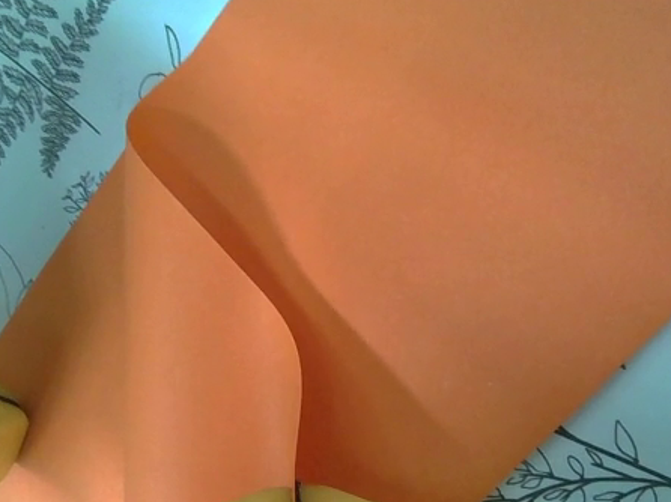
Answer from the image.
<question>Between the point at (214, 164) and the point at (57, 8), what's the distance?
[A] 2.1 cm
[B] 6.0 cm
[C] 3.5 cm
[D] 1.2 cm</question>
<answer>B</answer>
<question>If you stretched a string from the point at (632, 451) straight to the point at (348, 18), how long would it be?
[A] 4.4 cm
[B] 16.1 cm
[C] 8.4 cm</question>
<answer>C</answer>
<question>Say the depth of the point at (369, 123).
[A] 10.4 cm
[B] 15.2 cm</question>
<answer>A</answer>
<question>Is the point at (214, 164) at less than 5 cm from the camera?
[A] No
[B] Yes</question>
<answer>A</answer>
<question>Could you estimate how far the point at (632, 451) is from the camera?
[A] 8.7 cm
[B] 4.3 cm
[C] 2.1 cm
[D] 1.1 cm</question>
<answer>A</answer>
<question>What's the camera depth reading for the point at (57, 8)?
[A] 27.2 cm
[B] 13.3 cm</question>
<answer>B</answer>
<question>At what distance from the camera does the point at (602, 417) appear?
[A] 4.3 cm
[B] 8.9 cm</question>
<answer>B</answer>
